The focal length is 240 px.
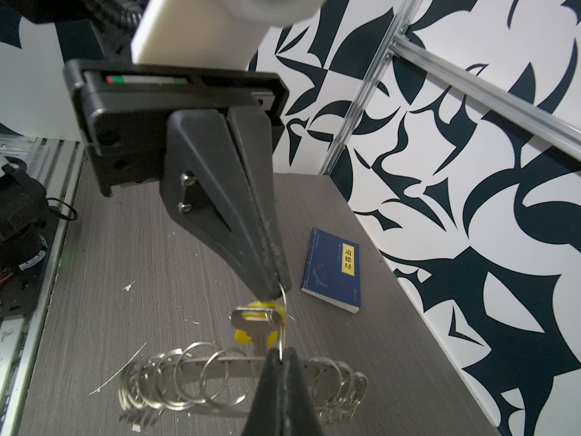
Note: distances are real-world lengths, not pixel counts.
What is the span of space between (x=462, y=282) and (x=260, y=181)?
612 mm

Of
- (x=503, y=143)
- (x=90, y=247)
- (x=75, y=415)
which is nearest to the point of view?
(x=75, y=415)

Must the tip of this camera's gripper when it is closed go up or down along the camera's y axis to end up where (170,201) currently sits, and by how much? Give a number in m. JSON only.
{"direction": "up", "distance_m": 0.060}

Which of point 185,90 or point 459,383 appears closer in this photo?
point 185,90

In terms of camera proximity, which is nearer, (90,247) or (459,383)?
(90,247)

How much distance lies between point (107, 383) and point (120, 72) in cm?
38.6

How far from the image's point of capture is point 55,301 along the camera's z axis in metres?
0.35

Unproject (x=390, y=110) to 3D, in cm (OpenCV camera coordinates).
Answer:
(28.1, -28.3, 70.4)

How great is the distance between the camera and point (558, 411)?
42.9 cm

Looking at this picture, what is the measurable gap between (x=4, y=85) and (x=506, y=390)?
1.13 meters

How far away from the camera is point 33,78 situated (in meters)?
0.47

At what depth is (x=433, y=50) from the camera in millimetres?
599

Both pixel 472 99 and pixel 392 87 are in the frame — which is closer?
pixel 472 99

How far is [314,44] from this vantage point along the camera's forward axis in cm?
62.4

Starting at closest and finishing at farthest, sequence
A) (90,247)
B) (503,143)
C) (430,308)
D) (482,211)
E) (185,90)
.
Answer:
1. (185,90)
2. (90,247)
3. (503,143)
4. (482,211)
5. (430,308)

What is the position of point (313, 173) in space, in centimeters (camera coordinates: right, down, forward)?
(8.5, -15.9, 94.0)

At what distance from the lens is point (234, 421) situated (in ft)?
1.10

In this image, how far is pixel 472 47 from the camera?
20.78 inches

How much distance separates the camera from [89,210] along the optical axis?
0.47 metres

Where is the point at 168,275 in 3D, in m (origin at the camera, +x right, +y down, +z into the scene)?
(-0.225, 0.099, 0.440)

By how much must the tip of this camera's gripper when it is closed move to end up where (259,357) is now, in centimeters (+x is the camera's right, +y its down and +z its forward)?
(-0.9, 0.4, 1.0)

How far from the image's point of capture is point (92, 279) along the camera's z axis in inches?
15.42

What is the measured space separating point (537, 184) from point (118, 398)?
73.2cm

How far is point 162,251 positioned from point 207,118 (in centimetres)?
43.8

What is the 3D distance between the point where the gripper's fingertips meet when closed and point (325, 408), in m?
0.03

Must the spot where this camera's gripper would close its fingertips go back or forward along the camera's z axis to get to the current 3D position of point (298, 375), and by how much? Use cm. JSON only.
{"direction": "back", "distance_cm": 1.8}

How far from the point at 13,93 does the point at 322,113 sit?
2.390 ft
